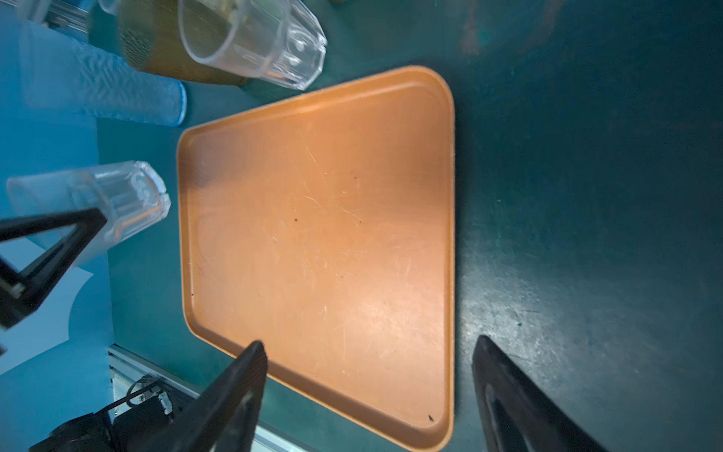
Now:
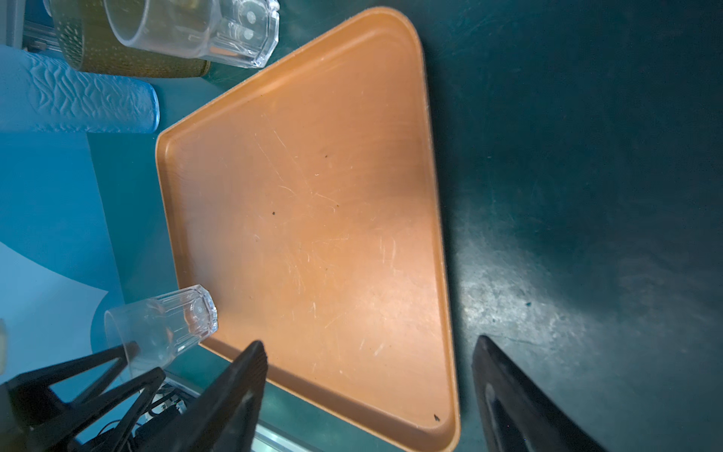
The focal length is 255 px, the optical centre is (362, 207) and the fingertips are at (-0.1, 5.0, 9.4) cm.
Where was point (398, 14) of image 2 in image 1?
[437, 76]
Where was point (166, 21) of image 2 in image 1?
[239, 47]
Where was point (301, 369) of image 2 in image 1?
[304, 367]
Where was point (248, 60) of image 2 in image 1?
[292, 83]
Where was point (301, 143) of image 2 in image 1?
[332, 162]
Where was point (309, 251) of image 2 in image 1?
[327, 258]
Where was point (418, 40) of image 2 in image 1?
[452, 100]
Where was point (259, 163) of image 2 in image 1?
[287, 173]
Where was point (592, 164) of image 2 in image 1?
[579, 218]
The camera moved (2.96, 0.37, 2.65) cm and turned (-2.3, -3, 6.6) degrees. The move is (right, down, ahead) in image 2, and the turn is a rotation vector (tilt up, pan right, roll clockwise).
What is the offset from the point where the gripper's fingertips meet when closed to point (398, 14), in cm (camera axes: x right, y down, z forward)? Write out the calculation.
Match in image 1: (437, 76)
Lens distortion: small
With the camera's turn undone = (437, 76) rotated by (2.3, 3, -6.6) degrees = (437, 52)
Parallax in x = 437 − 398 = 39 px
Pixels from centre = 437 − 362 = 75 px
Depth = (focal length × move right − pixels from centre × move ahead) / parallax = (255 × 2.96 − 75 × 2.65) / 39 = (754.8 − 198.75) / 39 = 556.05 / 39 = 14.3 cm
Right of the camera ≈ 2.0 cm
Down from the camera ≈ -10.1 cm
From the fingertips = (right, down, depth) − fingertips = (2.0, -10.1, 14.3) − (-0.1, 5.0, 9.4) = (2.1, -15.1, 4.9) cm
Between the fingers? no
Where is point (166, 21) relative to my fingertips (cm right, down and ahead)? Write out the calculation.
Match in image 1: (239, 47)
Lens distortion: small
With the camera's turn undone = (239, 47) rotated by (2.3, 3, -6.6) degrees = (234, 51)
Parallax in x = 234 − 166 = 68 px
Pixels from centre = 234 − 362 = -128 px
Depth = (focal length × move right − pixels from centre × move ahead) / parallax = (255 × 2.96 − (-128) × 2.65) / 68 = (754.8 − (-339.2)) / 68 = 1094 / 68 = 16.1 cm
Right of the camera ≈ -12.5 cm
Down from the camera ≈ -11.0 cm
From the fingertips = (right, down, depth) − fingertips = (-12.5, -11.0, 16.1) − (-0.1, 5.0, 9.4) = (-12.4, -16.0, 6.7) cm
Between the fingers? no
